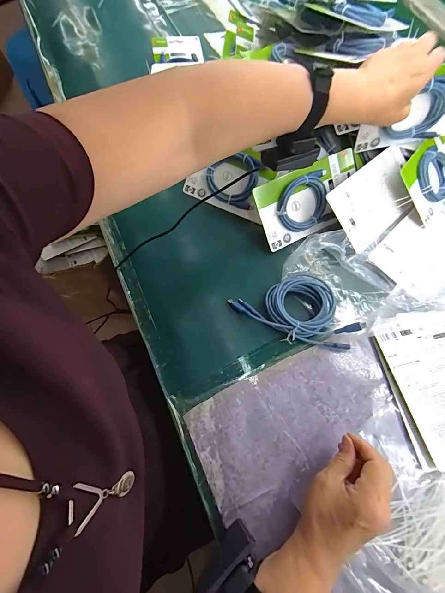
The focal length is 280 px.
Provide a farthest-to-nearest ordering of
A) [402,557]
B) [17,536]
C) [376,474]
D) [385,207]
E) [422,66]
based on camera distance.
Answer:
[385,207] > [422,66] > [402,557] > [376,474] > [17,536]

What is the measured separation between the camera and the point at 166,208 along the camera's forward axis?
477 millimetres

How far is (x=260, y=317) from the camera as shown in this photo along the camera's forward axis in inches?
15.42

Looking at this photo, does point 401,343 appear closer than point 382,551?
No

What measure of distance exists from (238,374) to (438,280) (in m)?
0.334

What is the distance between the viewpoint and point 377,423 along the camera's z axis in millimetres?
354

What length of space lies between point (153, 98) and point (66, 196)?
108mm

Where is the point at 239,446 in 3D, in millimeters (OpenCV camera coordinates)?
(22, 187, 344)

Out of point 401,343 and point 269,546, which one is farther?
point 401,343

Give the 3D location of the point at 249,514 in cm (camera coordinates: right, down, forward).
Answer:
(3.1, 25.2, 32.0)

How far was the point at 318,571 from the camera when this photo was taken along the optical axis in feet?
0.838

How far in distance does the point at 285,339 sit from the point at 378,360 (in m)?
0.129

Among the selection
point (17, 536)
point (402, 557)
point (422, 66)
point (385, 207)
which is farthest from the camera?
point (385, 207)

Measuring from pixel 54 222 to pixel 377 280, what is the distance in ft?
1.299

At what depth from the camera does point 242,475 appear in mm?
334

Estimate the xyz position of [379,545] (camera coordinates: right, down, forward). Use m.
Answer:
(0.173, 0.274, 0.305)

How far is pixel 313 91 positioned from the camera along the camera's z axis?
28.0 centimetres

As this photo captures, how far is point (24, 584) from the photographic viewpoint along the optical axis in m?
0.160

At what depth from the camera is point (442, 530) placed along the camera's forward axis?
29.8 cm

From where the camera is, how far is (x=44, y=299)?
0.626ft

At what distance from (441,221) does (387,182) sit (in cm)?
11.1

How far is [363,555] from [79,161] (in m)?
0.475

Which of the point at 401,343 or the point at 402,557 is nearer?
the point at 402,557
